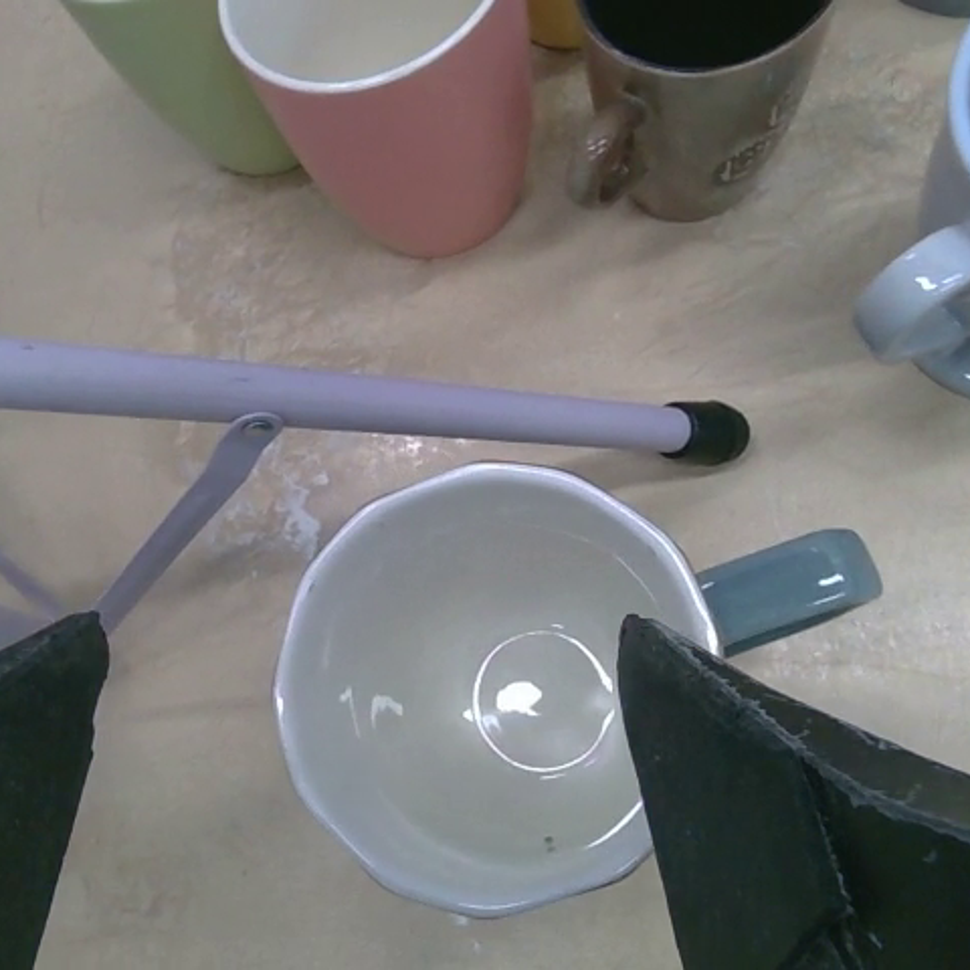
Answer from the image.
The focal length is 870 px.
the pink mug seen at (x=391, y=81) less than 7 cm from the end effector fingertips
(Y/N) N
